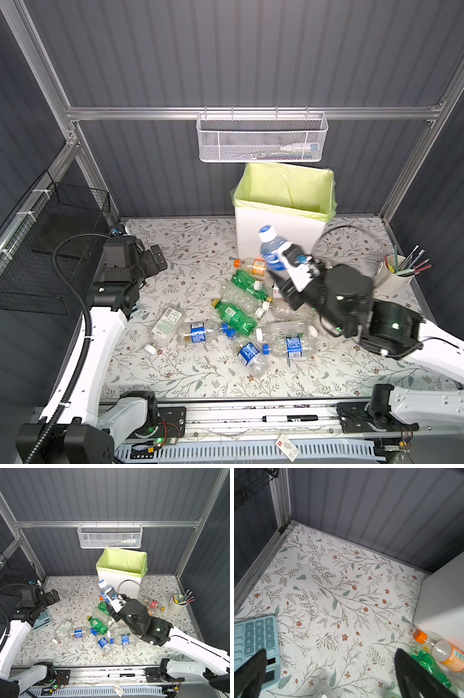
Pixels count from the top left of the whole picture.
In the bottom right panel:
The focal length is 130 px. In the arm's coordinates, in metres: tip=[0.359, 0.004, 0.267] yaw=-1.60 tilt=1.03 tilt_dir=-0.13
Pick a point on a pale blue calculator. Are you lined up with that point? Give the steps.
Pale blue calculator: pixel (247, 647)
Where the gripper would land if it went straight down: (310, 665)
Error right in the image ≈ -0.139 m
Error up in the image ≈ 0.031 m
Image right, in the arm's axes = (cos(yaw), sin(yaw)) = (cos(-1.60), sin(-1.60)) = (-0.029, -1.000)
Image up, in the arm's axes = (-sin(yaw), cos(yaw)) = (1.000, -0.029)
Move = error right × image right + error up × image up = -0.139 × (-0.029, -1.000) + 0.031 × (1.000, -0.029) = (0.035, 0.138) m
Goal = tip + move = (0.359, 0.004) + (0.035, 0.138) = (0.394, 0.142) m
Distance to move = √(0.035² + 0.138²) = 0.142 m
Lined up (within 0.02 m)? 0.142 ≥ 0.02, so no
